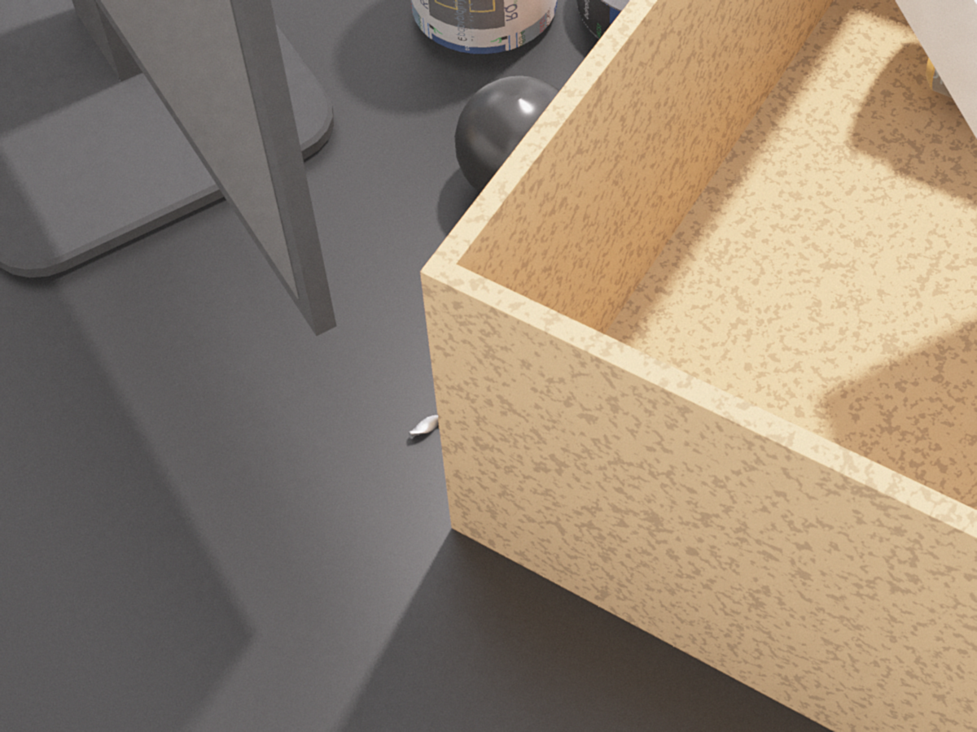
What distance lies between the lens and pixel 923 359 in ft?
2.243

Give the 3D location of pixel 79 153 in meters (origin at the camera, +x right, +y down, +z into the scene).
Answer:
(-0.187, -0.097, 0.754)

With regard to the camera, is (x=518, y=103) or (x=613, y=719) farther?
(x=518, y=103)

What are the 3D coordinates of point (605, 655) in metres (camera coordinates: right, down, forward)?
(0.044, 0.109, 0.621)

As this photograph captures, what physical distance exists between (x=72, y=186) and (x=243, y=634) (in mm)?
235

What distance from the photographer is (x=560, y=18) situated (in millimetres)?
803

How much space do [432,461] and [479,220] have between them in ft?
0.566

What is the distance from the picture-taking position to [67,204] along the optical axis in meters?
0.738

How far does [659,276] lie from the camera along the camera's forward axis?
2.336 feet

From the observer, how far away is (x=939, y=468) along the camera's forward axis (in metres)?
0.655

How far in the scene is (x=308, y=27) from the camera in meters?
0.806

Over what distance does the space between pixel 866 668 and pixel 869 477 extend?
0.361 ft

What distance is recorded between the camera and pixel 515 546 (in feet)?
2.071

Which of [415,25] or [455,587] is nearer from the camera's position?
[455,587]

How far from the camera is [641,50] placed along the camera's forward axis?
580mm

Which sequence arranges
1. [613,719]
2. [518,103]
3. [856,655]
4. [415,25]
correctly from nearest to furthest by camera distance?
1. [856,655]
2. [613,719]
3. [518,103]
4. [415,25]

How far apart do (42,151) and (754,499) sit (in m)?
0.405

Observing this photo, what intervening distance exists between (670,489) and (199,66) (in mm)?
204

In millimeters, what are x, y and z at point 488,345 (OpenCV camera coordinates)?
(0, -7, 522)

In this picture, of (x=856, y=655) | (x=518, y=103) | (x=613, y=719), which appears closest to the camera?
(x=856, y=655)

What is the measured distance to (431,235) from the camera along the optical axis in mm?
733

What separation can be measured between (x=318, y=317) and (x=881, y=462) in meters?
0.240

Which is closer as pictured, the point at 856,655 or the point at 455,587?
the point at 856,655
